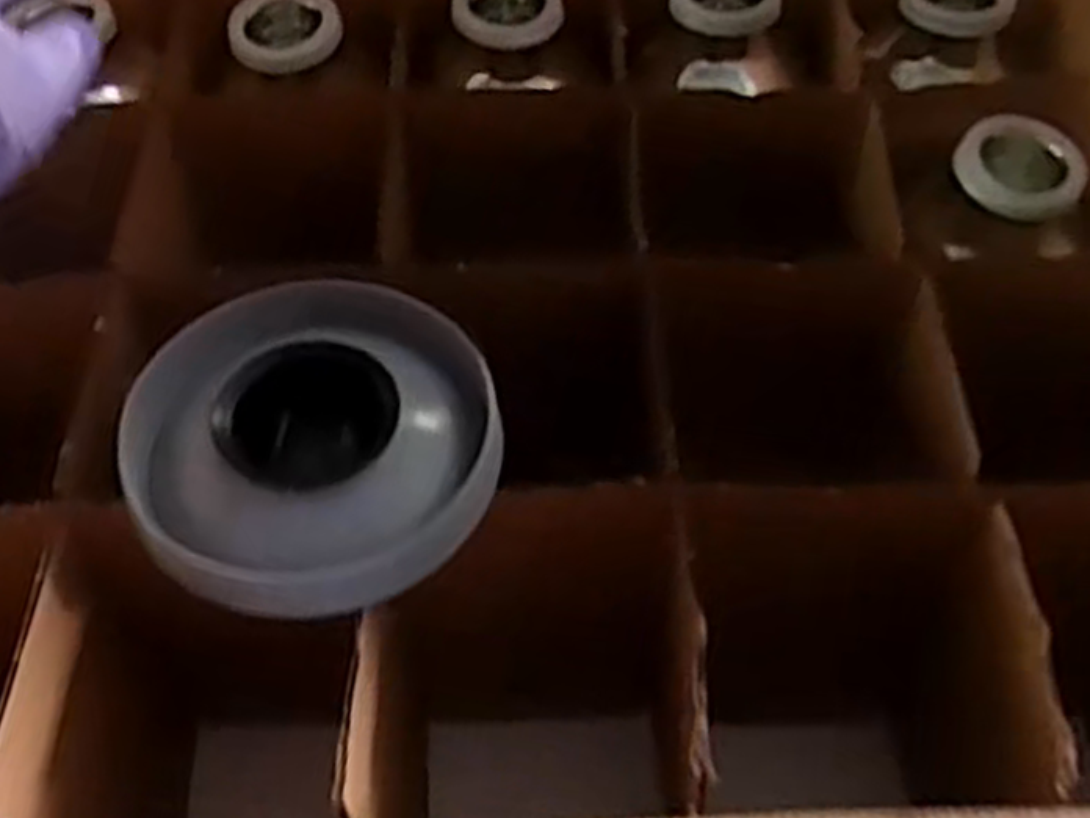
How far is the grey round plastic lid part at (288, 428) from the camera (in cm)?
45.4
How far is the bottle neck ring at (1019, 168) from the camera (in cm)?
57.8
